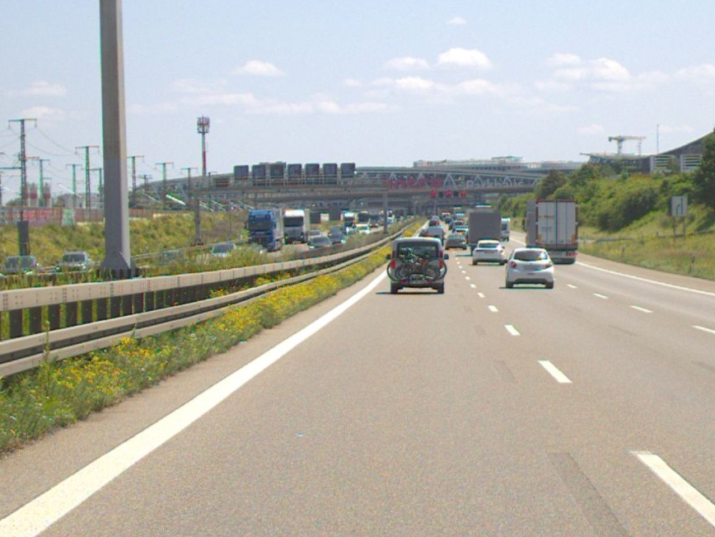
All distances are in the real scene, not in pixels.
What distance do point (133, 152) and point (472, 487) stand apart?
97.4 feet

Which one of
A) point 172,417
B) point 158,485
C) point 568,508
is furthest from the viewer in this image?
point 172,417

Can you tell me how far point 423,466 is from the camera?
2028 cm

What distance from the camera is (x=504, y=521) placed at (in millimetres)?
16152

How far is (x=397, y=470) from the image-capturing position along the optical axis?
779 inches

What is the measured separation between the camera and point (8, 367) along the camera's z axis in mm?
23543

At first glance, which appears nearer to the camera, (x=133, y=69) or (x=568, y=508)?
(x=568, y=508)

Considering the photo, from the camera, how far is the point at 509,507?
56.5ft

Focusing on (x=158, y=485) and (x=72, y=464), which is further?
(x=72, y=464)

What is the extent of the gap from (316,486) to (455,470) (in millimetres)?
1524

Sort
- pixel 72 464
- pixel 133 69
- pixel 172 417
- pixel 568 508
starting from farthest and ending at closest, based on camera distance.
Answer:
pixel 133 69 → pixel 172 417 → pixel 72 464 → pixel 568 508

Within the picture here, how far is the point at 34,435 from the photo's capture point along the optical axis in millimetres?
21014

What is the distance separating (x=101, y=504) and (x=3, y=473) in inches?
89.0

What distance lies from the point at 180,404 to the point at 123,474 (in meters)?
8.39

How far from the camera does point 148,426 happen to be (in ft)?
81.2

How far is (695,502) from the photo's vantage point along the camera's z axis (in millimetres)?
17527

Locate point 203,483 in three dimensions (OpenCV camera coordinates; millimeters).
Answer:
(-1016, 1412, 18707)

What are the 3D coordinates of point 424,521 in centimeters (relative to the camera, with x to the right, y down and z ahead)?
(38, 144, 1616)

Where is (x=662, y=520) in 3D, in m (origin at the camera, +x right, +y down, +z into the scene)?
(1.78, 1.46, 16.42)

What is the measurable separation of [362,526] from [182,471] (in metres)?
3.76

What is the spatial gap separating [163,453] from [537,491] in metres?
4.05

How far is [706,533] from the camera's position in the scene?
15575 millimetres
